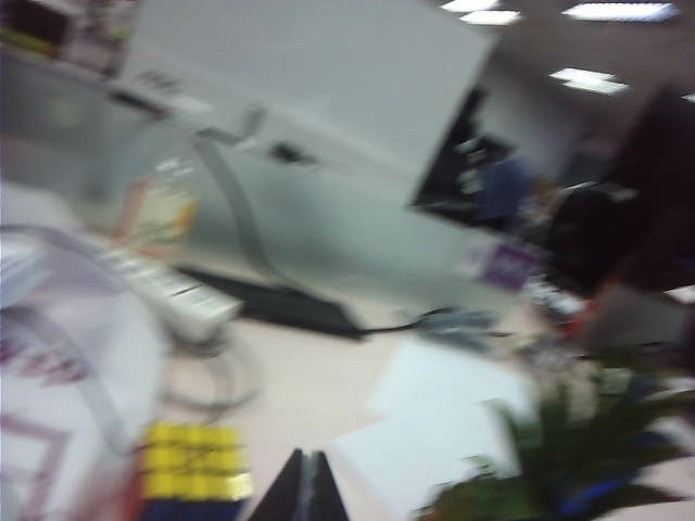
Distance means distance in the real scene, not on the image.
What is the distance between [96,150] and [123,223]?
109 millimetres

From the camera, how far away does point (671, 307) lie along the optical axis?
1.08 metres

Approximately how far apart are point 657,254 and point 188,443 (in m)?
1.08

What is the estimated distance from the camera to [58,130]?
572 millimetres

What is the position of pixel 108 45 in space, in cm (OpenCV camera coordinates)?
(-39.2, -34.2, 78.1)

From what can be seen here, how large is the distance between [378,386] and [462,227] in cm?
35.5

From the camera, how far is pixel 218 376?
466 millimetres

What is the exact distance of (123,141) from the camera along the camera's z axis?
598mm

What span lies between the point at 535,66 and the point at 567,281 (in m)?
3.88

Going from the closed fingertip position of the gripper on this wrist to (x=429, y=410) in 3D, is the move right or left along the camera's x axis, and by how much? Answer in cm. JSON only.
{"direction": "right", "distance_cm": 9.2}

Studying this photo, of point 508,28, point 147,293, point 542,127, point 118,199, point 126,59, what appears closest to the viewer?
point 147,293

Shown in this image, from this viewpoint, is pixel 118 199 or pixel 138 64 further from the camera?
pixel 138 64

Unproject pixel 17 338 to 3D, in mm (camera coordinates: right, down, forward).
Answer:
(-239, 54, 350)

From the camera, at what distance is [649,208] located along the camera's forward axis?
107.2cm

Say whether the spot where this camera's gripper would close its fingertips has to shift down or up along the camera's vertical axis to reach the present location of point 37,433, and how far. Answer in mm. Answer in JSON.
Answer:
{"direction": "down", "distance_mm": 64}

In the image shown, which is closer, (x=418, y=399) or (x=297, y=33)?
(x=418, y=399)

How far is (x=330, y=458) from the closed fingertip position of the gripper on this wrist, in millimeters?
354

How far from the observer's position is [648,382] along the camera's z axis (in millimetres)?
218

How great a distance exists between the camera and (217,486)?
27.3cm

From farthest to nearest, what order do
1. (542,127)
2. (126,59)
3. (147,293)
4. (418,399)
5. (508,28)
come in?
1. (542,127)
2. (508,28)
3. (126,59)
4. (418,399)
5. (147,293)

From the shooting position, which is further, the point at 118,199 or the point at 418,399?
the point at 118,199

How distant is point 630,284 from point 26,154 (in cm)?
110.2

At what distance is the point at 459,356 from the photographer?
750 millimetres

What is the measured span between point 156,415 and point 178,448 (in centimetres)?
11.4

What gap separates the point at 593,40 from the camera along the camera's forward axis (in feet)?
12.45

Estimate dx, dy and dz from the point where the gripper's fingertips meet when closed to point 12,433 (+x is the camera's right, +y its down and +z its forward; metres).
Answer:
(-0.189, 0.061, 0.189)

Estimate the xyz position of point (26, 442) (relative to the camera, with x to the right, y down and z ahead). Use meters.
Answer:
(-0.190, 0.104, 0.284)
